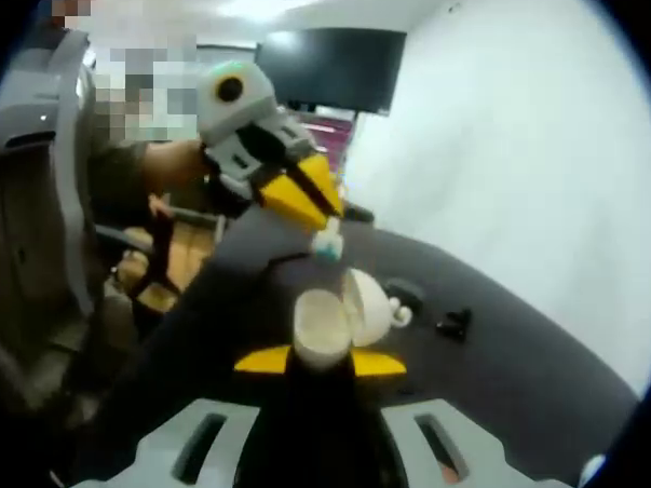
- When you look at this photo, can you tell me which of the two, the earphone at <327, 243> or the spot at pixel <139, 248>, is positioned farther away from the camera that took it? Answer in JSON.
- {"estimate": "spot at pixel <139, 248>"}
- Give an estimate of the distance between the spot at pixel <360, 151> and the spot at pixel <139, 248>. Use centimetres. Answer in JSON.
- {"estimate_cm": 198.0}
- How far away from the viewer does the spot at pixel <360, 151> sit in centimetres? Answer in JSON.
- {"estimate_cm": 201.2}
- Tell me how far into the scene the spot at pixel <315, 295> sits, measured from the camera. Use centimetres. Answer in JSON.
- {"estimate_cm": 14.7}
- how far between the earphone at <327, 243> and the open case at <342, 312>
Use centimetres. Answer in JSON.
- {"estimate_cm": 4.2}
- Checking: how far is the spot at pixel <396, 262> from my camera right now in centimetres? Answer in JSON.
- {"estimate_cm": 41.7}
